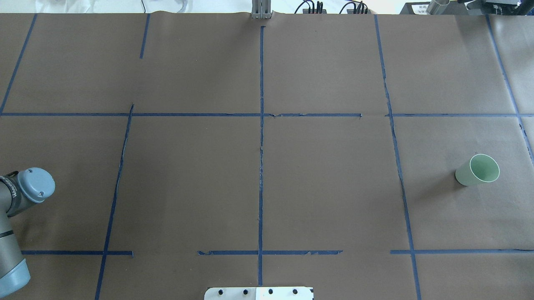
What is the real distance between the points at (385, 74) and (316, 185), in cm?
44.4
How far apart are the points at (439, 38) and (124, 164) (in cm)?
110.9
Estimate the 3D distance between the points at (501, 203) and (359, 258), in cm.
43.6
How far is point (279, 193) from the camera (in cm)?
81.9
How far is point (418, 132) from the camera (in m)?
0.882
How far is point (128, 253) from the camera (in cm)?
75.6
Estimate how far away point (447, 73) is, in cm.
95.9
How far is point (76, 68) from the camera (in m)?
0.948
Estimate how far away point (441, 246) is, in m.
0.765
